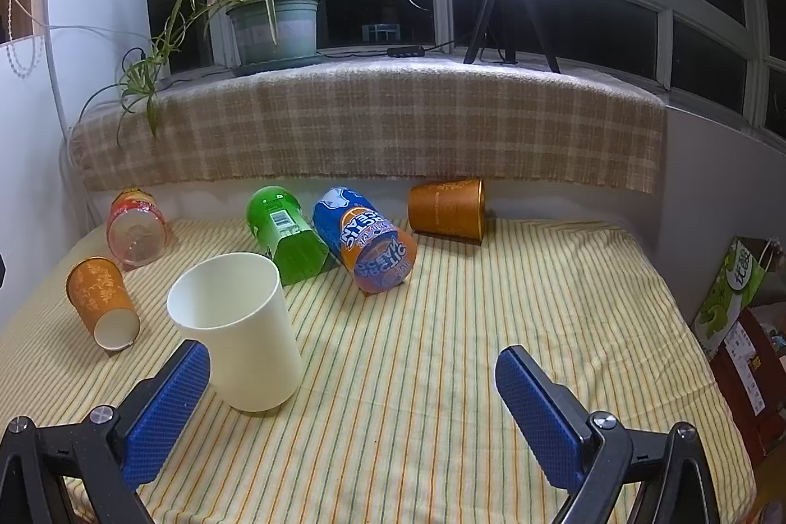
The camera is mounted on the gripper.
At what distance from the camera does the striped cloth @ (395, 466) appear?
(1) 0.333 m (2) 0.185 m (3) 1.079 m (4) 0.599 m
2
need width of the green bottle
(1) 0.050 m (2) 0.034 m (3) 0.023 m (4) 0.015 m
1
